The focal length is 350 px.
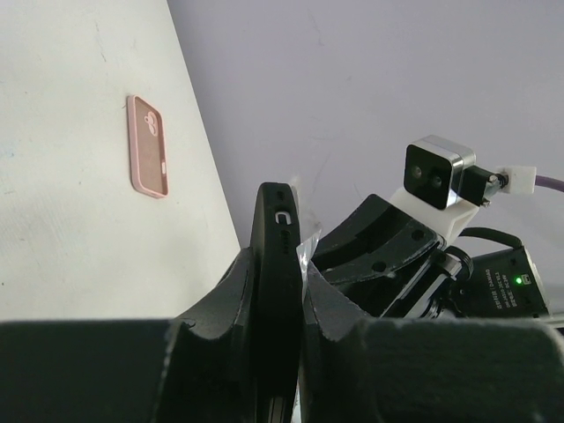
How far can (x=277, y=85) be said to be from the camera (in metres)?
0.77

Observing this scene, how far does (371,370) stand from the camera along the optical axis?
34 mm

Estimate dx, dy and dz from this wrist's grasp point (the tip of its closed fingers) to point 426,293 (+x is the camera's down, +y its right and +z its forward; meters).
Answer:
(0.033, 0.096, 0.079)

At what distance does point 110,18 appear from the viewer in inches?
19.84

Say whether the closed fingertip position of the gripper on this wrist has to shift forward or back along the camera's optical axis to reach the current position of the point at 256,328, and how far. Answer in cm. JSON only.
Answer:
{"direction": "back", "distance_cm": 5.5}

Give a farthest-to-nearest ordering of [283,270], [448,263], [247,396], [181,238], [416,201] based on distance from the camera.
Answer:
1. [181,238]
2. [416,201]
3. [448,263]
4. [283,270]
5. [247,396]

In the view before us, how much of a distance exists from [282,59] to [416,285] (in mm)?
658

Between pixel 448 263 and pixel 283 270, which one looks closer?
pixel 283 270

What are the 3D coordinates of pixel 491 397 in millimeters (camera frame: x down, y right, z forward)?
(16, 18, 30)

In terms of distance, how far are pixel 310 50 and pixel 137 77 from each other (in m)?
0.37

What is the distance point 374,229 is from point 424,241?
0.123 feet

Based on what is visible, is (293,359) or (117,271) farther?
(117,271)

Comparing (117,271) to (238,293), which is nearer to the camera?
(238,293)

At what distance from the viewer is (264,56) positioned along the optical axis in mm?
757

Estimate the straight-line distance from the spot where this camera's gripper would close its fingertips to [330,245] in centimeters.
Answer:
9.6

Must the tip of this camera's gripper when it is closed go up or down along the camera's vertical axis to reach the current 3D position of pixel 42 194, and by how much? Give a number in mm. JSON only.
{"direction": "up", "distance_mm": 39}

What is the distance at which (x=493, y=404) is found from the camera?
0.03 m

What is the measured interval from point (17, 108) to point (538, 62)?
2.826 feet

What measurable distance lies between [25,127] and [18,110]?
0.63 inches

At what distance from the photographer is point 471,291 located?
0.856 ft

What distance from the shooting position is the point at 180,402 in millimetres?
41

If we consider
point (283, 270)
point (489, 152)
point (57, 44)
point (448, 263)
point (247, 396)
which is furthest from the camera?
point (489, 152)

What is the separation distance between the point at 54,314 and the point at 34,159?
0.15 m

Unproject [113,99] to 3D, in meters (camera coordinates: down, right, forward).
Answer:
(-0.162, -0.236, 0.474)

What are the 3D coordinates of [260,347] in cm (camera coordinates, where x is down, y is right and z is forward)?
(3.6, -0.7, 9.4)

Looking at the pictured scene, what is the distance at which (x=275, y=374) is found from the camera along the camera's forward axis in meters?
0.10

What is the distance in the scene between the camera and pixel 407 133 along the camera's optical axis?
758 mm
